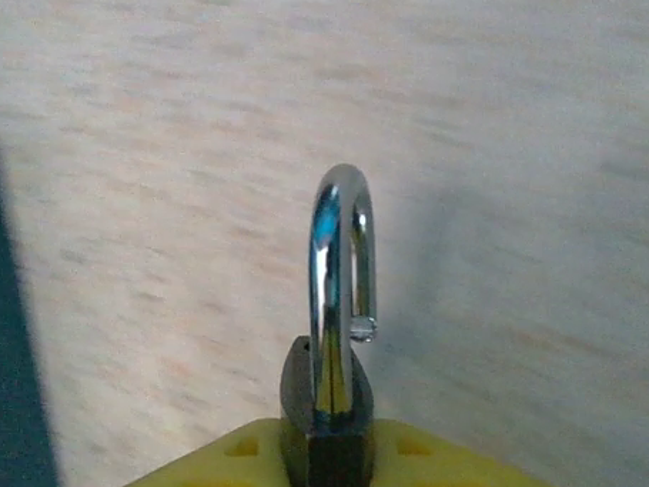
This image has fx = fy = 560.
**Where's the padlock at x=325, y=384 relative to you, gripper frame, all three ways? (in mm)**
The move that takes the tool tip to the padlock at x=325, y=384, in its own frame, is 1 millimeter left, 23 millimeters up and 10 millimeters back.

